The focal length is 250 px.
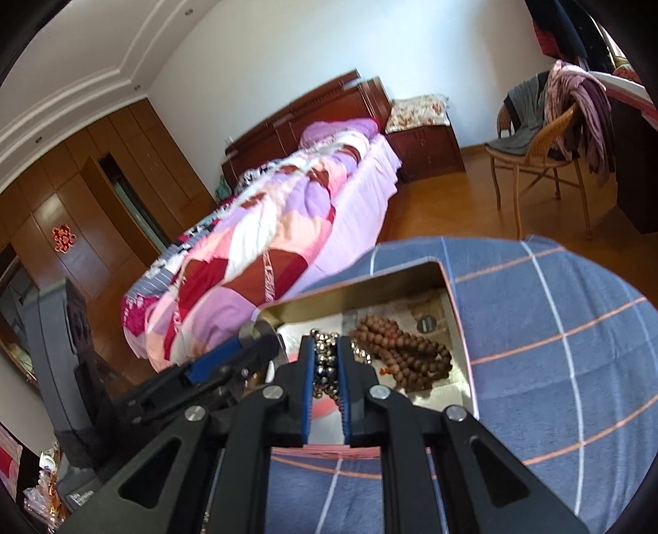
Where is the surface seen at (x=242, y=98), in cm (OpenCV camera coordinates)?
(-85.8, -197.6, 211.8)

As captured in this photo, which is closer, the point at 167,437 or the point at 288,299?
the point at 167,437

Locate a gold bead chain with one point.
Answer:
(325, 366)

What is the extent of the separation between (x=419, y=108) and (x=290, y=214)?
5.003 ft

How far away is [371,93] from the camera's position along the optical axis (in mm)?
1591

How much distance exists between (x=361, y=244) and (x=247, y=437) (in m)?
1.045

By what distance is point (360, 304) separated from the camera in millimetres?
256

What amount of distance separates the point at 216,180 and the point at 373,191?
2.677 m

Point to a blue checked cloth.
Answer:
[555,349]

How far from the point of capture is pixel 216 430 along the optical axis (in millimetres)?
61

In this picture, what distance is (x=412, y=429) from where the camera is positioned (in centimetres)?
5.6

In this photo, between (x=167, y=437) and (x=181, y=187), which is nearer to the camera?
(x=167, y=437)

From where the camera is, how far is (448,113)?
159.6 cm

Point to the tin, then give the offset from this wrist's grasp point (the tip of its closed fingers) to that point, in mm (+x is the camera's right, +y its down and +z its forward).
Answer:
[362,284], offset (38, -33, 105)

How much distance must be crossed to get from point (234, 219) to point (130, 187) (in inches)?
97.69

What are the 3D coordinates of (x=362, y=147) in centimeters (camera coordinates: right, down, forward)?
(25.4, -82.6, 139.4)

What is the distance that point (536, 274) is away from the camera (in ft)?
0.555

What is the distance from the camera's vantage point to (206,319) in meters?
0.569

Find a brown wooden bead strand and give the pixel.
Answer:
(401, 353)

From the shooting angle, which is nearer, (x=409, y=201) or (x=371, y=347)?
(x=371, y=347)

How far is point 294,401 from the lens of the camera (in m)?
0.074
